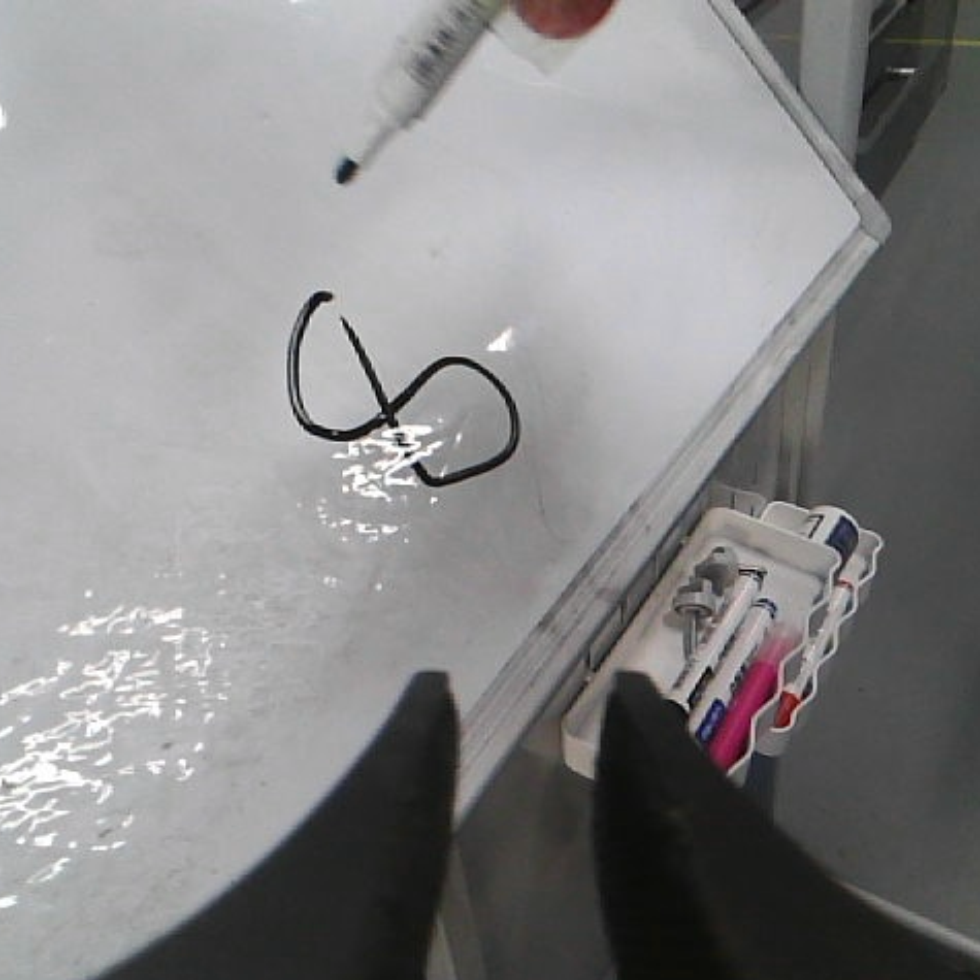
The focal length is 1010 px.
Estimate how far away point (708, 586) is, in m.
0.59
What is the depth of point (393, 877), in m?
0.07
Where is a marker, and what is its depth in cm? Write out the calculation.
Pixel: (448, 29)
Opposite edges: (386, 65), (434, 101)
Size in the image = sqrt((434 - 386)^2 + (101 - 65)^2) = 60 px
Real size: about 1.4 cm
Depth = focal length * real size / size in the image = 1010 * 1.4 / 60 = 23.6 cm
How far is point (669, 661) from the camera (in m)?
0.57
